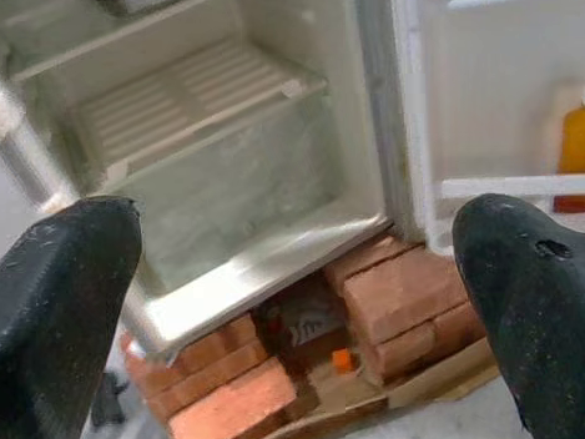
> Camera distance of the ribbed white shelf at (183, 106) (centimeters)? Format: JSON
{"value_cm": 74.8}
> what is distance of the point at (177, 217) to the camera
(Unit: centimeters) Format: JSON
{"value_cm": 76.2}
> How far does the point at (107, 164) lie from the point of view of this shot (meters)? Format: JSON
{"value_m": 0.677}
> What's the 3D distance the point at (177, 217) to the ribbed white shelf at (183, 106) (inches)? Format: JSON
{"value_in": 6.6}
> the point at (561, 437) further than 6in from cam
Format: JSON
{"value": false}
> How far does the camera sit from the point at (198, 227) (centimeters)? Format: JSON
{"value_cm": 79.4}
